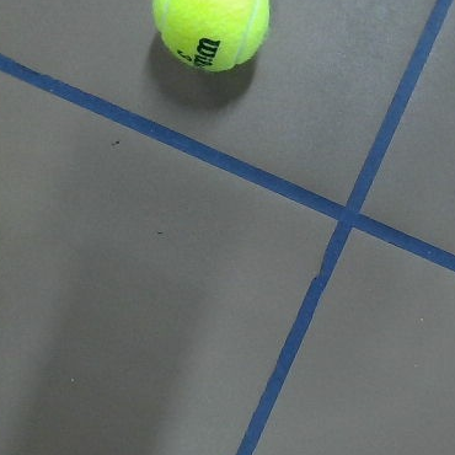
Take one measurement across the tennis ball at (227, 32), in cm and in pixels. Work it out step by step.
Actual span ≈ 6.1 cm
Edges: (160, 32), (266, 32)
Apparent span = 266 − 160 = 106 px
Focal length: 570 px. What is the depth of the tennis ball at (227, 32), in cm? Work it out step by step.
Depth = focal length × actual span / apparent span = 570 × 6.1 / 106 = 32.8 cm
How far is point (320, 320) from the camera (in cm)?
37.7
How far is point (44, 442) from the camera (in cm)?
37.2
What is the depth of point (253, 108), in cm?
37.5
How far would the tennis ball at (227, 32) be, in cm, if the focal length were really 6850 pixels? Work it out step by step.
Depth = focal length × actual span / apparent span = 6850 × 6.1 / 106 = 394.2 cm
